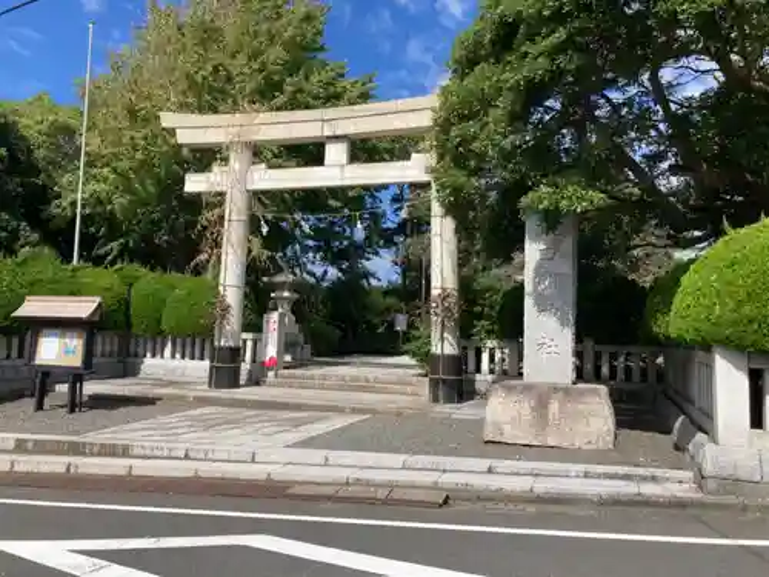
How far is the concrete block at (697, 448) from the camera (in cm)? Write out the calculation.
Edges: (704, 433), (691, 459)
Actual size ~ 32.5 cm
Size in the image = sqrt((704 - 691)**2 + (459 - 433)**2) = 29 px
Focal length ~ 710 px
Depth = focal length * actual size / size in the image = 710 * 32.5 / 29 = 795.7 cm
